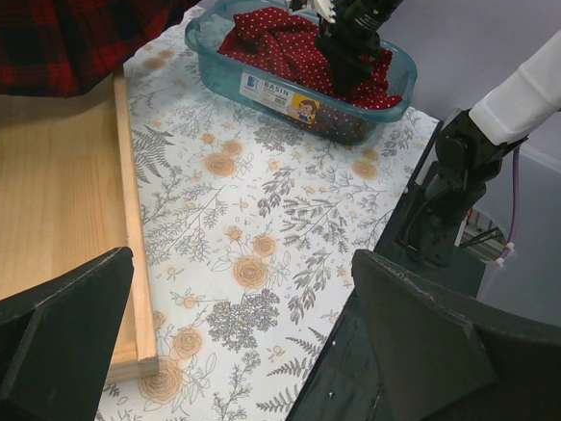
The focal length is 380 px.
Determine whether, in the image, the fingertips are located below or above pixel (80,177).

below

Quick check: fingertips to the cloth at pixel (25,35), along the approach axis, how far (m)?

0.348

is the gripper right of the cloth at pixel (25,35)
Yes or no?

yes

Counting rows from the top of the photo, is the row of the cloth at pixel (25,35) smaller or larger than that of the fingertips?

smaller

